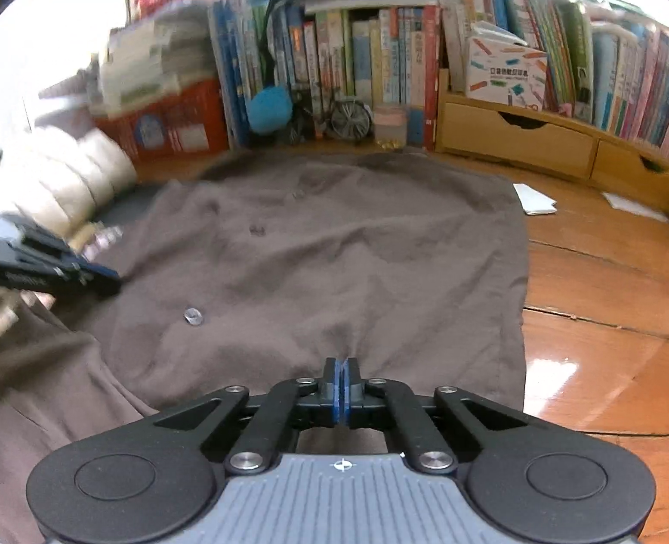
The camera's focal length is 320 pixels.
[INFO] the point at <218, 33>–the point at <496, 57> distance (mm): 439
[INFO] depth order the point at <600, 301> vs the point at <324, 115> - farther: point at <324, 115>
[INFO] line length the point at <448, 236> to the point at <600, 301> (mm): 151
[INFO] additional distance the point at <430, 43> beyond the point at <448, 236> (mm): 111
